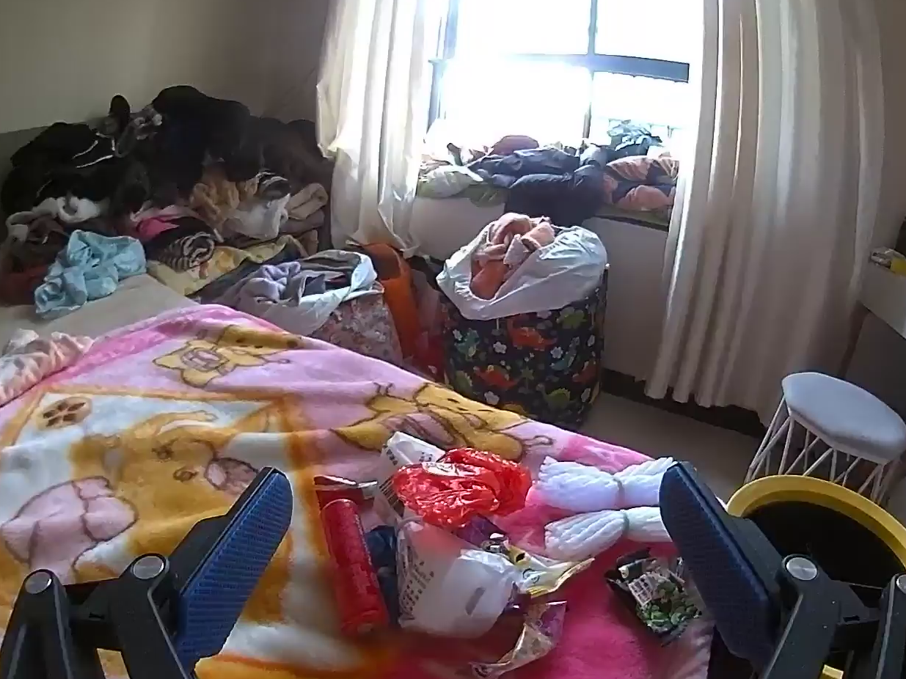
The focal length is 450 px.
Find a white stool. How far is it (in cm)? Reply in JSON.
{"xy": [827, 429], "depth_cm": 66.4}
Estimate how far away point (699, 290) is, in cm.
125.4
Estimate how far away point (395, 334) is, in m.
1.687
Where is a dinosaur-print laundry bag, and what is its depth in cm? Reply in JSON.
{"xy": [533, 363], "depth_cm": 128.6}
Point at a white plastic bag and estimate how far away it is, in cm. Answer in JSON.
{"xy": [565, 270], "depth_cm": 119.9}
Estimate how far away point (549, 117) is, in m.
2.113
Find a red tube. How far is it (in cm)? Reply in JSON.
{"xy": [358, 591], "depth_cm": 23.9}
